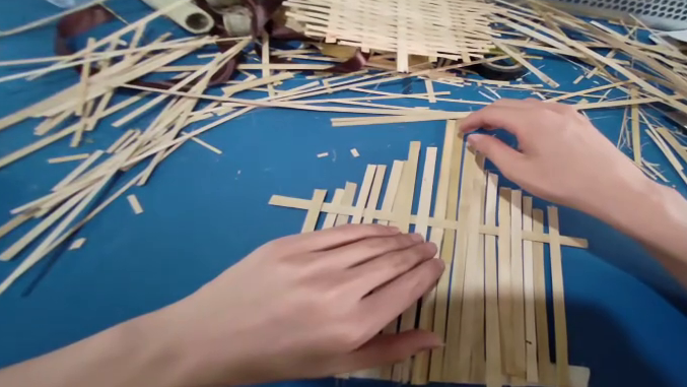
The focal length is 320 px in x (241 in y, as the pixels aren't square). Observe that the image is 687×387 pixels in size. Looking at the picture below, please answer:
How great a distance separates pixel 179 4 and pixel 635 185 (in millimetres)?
450

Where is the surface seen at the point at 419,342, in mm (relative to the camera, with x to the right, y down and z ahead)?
(44, 110, 185)

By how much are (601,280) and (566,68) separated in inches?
12.26

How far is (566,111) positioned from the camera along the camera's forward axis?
0.604ft

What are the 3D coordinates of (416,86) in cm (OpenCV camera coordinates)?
(7.7, -15.2, 32.1)

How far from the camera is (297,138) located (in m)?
0.30

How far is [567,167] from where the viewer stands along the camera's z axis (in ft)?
0.57

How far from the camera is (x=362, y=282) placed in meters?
0.17

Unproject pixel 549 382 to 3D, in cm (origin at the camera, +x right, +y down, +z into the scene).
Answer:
(13.4, 16.3, 19.7)

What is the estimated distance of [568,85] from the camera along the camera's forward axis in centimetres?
30.4

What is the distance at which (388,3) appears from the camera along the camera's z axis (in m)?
0.32

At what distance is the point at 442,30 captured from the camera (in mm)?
306

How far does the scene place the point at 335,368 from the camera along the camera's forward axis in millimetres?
184

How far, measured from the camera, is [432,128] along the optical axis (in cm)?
29.7

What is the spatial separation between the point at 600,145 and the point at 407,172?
150mm

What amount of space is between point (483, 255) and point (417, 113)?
0.18 metres

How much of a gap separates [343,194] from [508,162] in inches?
5.39

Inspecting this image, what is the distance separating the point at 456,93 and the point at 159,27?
0.32 m
